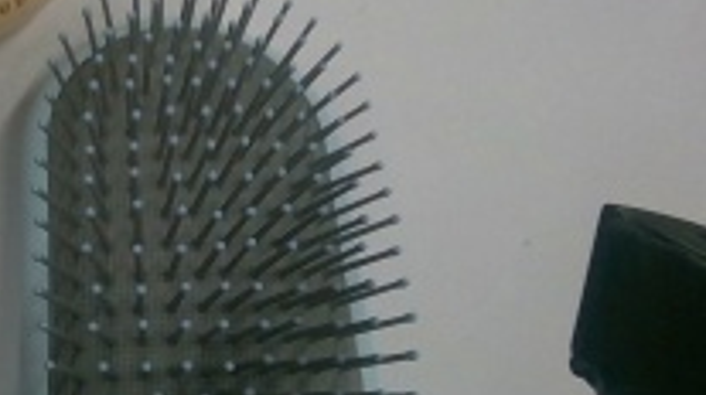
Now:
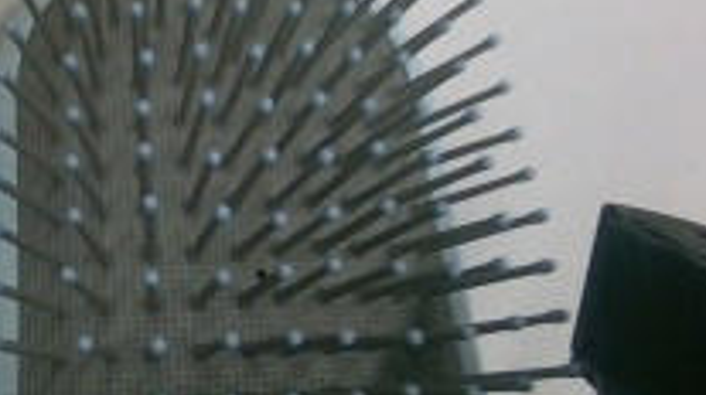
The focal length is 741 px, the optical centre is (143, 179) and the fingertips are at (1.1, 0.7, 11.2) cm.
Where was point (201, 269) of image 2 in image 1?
[173, 286]
